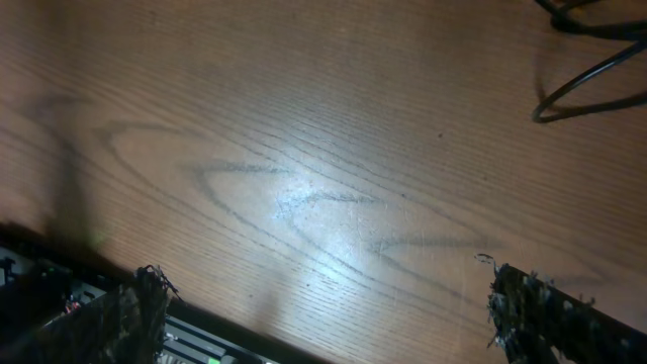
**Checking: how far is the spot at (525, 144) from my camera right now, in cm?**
25.6

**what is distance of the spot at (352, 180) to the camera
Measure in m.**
0.295

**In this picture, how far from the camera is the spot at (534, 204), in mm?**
267

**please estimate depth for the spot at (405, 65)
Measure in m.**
0.259

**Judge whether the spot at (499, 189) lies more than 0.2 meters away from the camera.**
yep

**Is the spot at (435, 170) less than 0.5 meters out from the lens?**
yep

